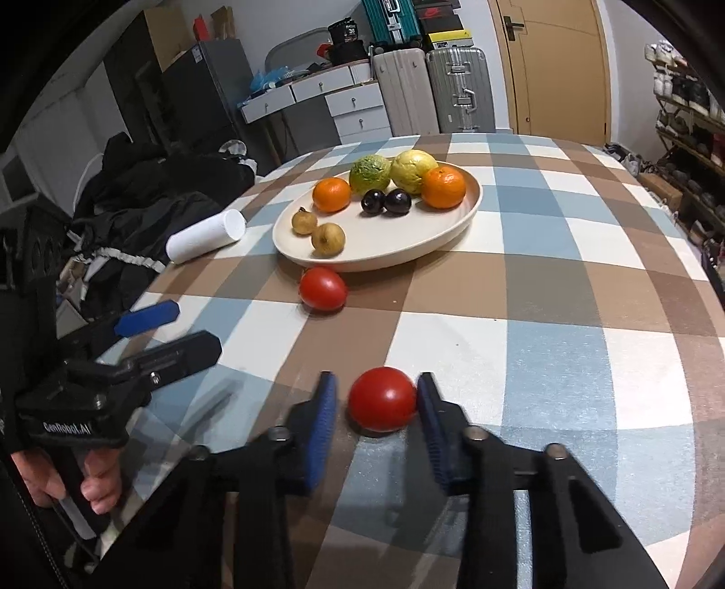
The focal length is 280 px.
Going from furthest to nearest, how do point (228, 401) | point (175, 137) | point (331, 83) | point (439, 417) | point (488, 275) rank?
point (175, 137) → point (331, 83) → point (488, 275) → point (228, 401) → point (439, 417)

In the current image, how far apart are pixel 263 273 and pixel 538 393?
242 mm

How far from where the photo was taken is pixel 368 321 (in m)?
0.18

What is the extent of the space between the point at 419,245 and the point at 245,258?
0.670ft

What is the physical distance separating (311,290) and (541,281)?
156mm

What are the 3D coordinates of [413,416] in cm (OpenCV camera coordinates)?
(1.9, 5.0, 12.9)

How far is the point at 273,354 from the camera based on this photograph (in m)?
0.18

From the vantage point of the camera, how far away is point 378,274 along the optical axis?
8.10 inches

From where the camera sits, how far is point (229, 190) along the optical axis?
65.2cm

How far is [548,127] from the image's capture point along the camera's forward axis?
4.820ft

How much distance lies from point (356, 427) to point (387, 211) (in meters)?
0.20

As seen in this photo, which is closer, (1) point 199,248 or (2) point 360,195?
(2) point 360,195

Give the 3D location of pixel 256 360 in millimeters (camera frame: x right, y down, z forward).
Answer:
(-82, 33, 178)

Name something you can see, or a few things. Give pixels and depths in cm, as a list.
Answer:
- white paper towel roll (206, 236): 30.0 cm
- red tomato (383, 399): 11.2 cm
- cream plate (384, 261): 18.1 cm

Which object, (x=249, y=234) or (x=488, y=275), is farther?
(x=249, y=234)

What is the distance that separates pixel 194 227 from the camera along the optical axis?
0.30 m

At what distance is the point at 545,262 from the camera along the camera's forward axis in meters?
0.17

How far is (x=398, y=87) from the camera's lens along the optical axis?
3.957ft
